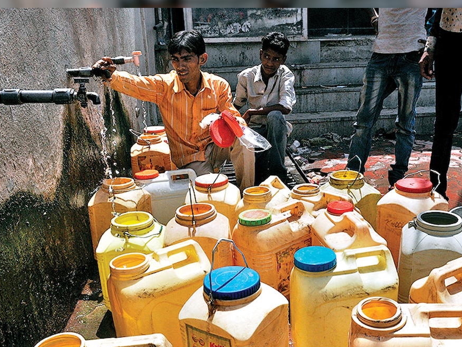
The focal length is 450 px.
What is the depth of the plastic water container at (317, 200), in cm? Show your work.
Edge pixels: (301, 183), (351, 201)
True size ≈ 30.8 cm
Size in pixels = √((351 - 301)² + (201 - 183)²) = 53 px
Depth = focal length · true size / size in pixels = 450 · 30.8 / 53 = 261.5 cm
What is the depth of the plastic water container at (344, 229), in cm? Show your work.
Edge pixels: (311, 240), (385, 240)
True size ≈ 36.0 cm
Size in pixels = 385 - 311 = 74 px
Depth = focal length · true size / size in pixels = 450 · 36.0 / 74 = 218.9 cm
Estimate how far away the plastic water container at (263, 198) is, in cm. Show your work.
Edge pixels: (235, 214), (290, 189)
True size ≈ 34.5 cm
Size in pixels = √((290 - 235)² + (214 - 189)²) = 60 px
Depth = focal length · true size / size in pixels = 450 · 34.5 / 60 = 258.8 cm
